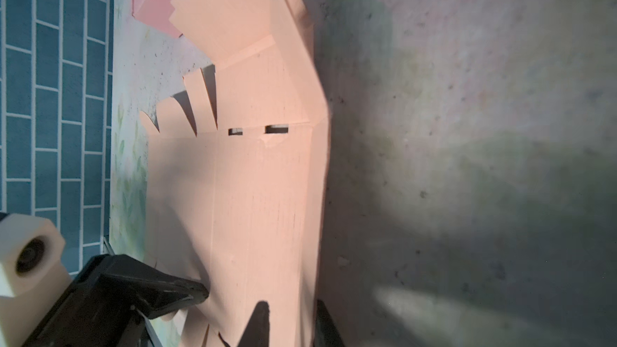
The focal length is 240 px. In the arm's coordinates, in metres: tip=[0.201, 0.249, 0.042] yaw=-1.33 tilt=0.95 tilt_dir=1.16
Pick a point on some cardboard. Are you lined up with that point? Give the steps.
Cardboard: pixel (236, 189)
Spot straight below the gripper: (328, 292)
Offset right in the picture ≈ -0.066 m
Offset up in the picture ≈ 0.045 m
Picture right, in the arm's axes = (cos(yaw), sin(yaw)) = (cos(-1.33), sin(-1.33)) = (0.238, -0.971)
Picture up, in the arm's axes = (-sin(yaw), cos(yaw)) = (0.971, 0.238)
Move = offset right × picture right + offset up × picture up = -0.066 × (0.238, -0.971) + 0.045 × (0.971, 0.238) = (0.028, 0.075) m
Goal = tip + move = (0.201, 0.249) + (0.028, 0.075) = (0.229, 0.324) m
Distance to move = √(0.028² + 0.075²) = 0.080 m
Lined up (within 0.02 m)? 0.080 ≥ 0.02, so no
